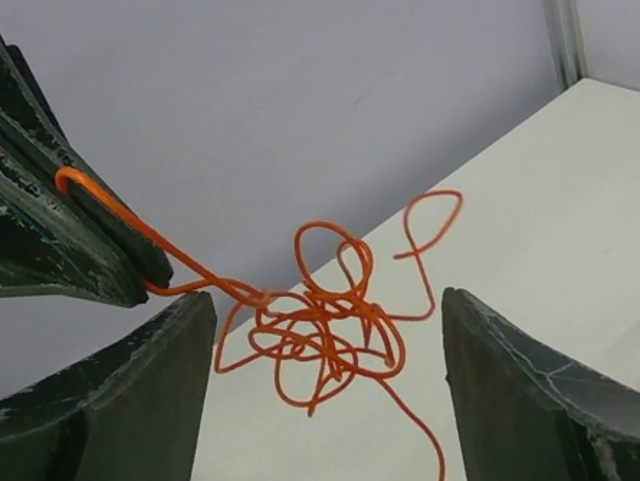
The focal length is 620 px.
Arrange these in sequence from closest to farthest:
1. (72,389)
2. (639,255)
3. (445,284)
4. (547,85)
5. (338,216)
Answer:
1. (72,389)
2. (639,255)
3. (445,284)
4. (338,216)
5. (547,85)

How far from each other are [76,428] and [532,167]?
0.750 m

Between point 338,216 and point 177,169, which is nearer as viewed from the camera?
point 177,169

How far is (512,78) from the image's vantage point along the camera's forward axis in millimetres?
852

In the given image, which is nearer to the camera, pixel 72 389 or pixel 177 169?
pixel 72 389

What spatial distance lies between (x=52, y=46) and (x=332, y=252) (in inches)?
16.38

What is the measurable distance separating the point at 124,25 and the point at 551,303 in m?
0.491

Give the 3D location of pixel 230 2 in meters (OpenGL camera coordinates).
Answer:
(-0.091, 0.245, -0.634)

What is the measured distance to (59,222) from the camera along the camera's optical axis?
134mm

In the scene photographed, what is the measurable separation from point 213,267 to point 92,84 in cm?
25.4

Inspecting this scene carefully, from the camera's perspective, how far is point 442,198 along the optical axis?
0.780 metres

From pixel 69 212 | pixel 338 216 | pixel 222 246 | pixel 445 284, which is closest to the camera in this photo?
pixel 69 212

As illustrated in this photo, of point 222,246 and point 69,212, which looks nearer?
point 69,212

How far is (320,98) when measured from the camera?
2.389 feet

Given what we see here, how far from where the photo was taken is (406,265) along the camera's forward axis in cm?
71.5

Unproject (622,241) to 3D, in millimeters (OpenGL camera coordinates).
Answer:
(304, -1, -617)

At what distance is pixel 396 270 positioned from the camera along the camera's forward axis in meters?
0.717

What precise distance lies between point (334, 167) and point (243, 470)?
14.52 inches

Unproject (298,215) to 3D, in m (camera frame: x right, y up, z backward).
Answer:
(-0.026, 0.032, -0.781)

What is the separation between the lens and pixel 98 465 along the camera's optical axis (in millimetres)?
78

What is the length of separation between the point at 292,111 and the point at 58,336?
36.5cm

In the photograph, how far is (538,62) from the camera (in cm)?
86.1

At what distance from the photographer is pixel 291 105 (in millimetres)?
715
